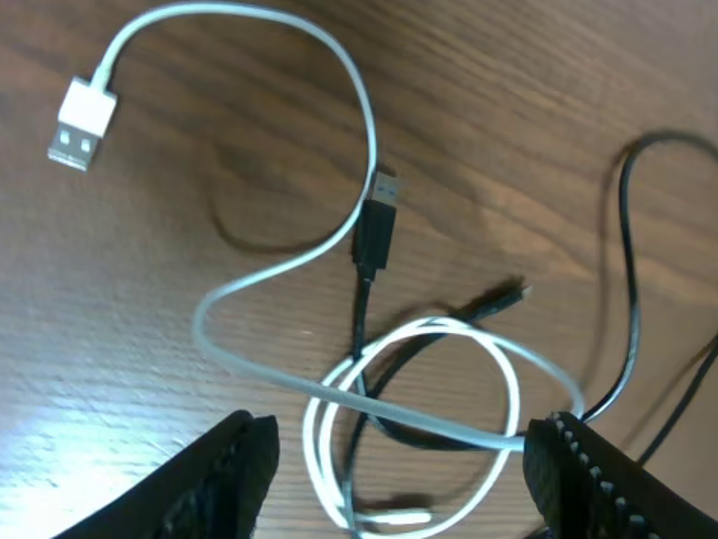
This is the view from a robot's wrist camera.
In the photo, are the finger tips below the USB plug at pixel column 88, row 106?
yes
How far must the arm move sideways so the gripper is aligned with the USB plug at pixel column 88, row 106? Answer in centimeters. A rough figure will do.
left: 11
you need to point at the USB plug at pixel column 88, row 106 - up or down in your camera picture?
up
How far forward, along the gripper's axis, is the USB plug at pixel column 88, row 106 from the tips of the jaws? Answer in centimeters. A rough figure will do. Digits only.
10
